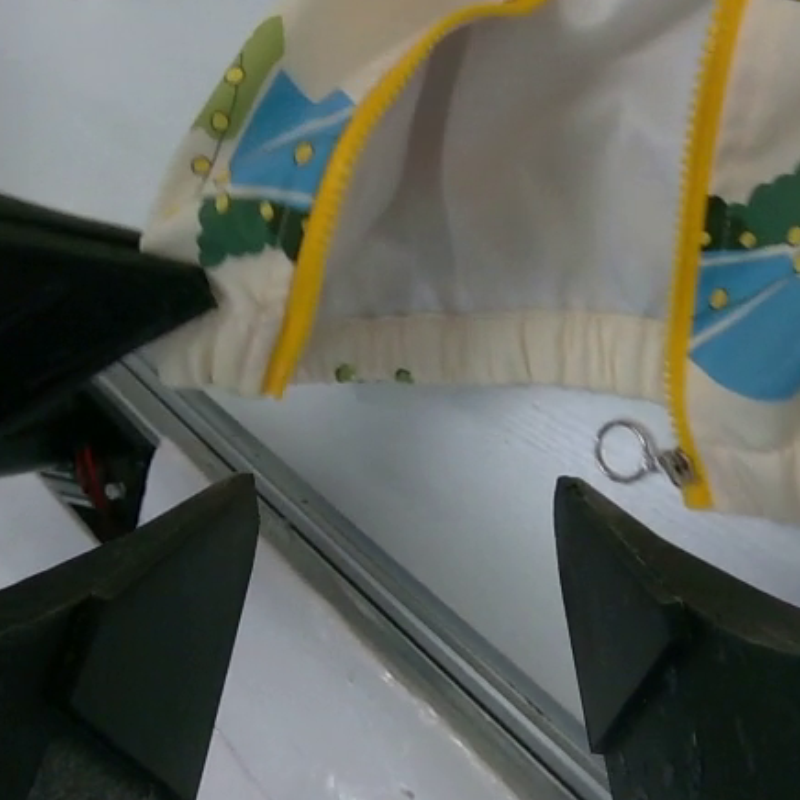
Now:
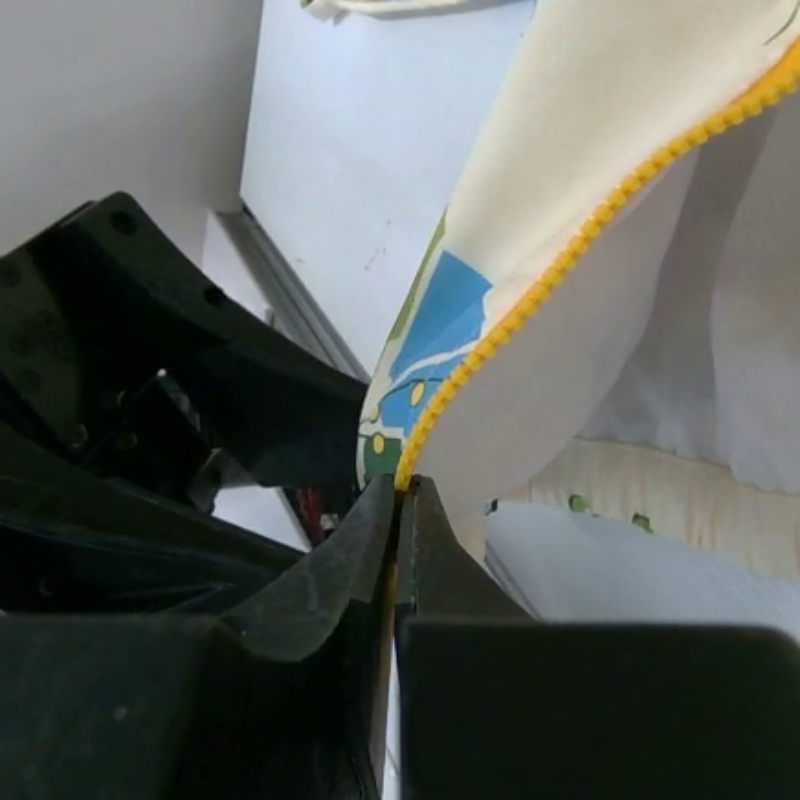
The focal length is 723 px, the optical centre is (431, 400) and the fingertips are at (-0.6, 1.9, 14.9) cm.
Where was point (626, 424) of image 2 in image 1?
[383, 301]
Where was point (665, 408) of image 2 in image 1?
[415, 276]
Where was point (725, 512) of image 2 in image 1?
[469, 343]
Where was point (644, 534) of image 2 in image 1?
[409, 390]
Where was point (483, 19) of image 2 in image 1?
out of view
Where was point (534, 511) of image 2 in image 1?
[304, 391]
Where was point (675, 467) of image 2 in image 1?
[428, 321]
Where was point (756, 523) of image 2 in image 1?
[492, 343]
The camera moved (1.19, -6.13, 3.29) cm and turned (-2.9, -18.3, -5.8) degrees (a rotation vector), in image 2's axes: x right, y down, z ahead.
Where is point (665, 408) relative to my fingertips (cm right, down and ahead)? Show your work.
Same point in image 1: (415, 276)
Lens distortion: small
With the camera's turn undone = (415, 276) rotated by (2.9, 18.3, 5.8) degrees = (669, 242)
Disparity in y = 242 - 408 = -166 px
Pixels from centre = 242 - 400 = -158 px
Depth = (focal length * move down - pixels from centre * move ahead) / disparity = (723 * (-6.13) - (-158) * 3.29) / (-166) = (-4431.99 - (-519.82)) / (-166) = -3912.17 / (-166) = 23.6 cm
Right of the camera = (x - centre x) * depth / focal length = (665 - 431) * 23.6 / 723 = 7.6 cm
Down from the camera = (y - centre y) * depth / focal length = (408 - 400) * 23.6 / 723 = 0.3 cm
Offset = (right, down, depth) - fingertips = (7.6, 0.3, 23.6) - (-0.6, 1.9, 14.9) = (8.2, -1.6, 8.7) cm
Is that point where the fingertips would close? no
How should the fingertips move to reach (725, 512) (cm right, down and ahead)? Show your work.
Same point in image 1: (469, 343)
Lens distortion: small
With the camera's turn undone = (469, 343) rotated by (2.9, 18.3, 5.8) degrees = (722, 317)
Disparity in y = 317 - 512 = -195 px
Pixels from centre = 317 - 400 = -83 px
Depth = (focal length * move down - pixels from centre * move ahead) / disparity = (723 * (-6.13) - (-83) * 3.29) / (-195) = (-4431.99 - (-273.07)) / (-195) = -4158.92 / (-195) = 21.3 cm
Right of the camera = (x - centre x) * depth / focal length = (725 - 431) * 21.3 / 723 = 8.7 cm
Down from the camera = (y - centre y) * depth / focal length = (512 - 400) * 21.3 / 723 = 3.3 cm
Offset = (right, down, depth) - fingertips = (8.7, 3.3, 21.3) - (-0.6, 1.9, 14.9) = (9.3, 1.4, 6.4) cm
Is that point where the fingertips would close? no
